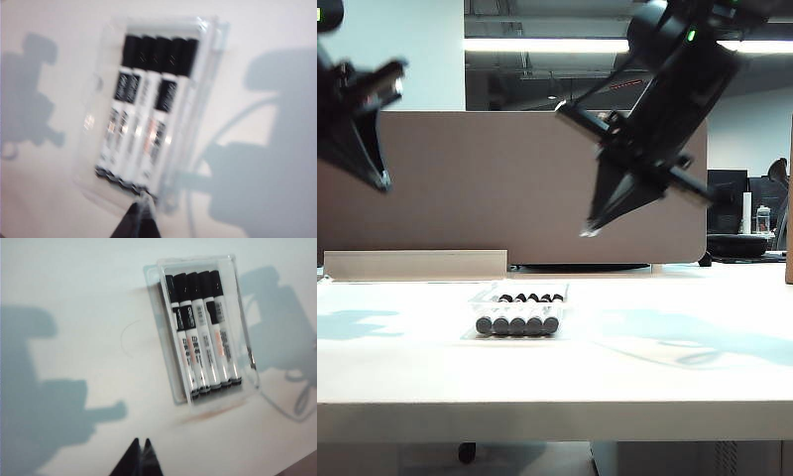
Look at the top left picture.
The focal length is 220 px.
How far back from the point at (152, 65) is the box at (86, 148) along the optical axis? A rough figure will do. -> Approx. 2 in
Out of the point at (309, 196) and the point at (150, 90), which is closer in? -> The point at (309, 196)
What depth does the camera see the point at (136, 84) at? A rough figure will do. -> Approx. 8 in
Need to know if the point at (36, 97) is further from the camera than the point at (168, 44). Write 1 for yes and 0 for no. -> 1
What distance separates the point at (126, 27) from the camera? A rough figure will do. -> Approx. 9 in
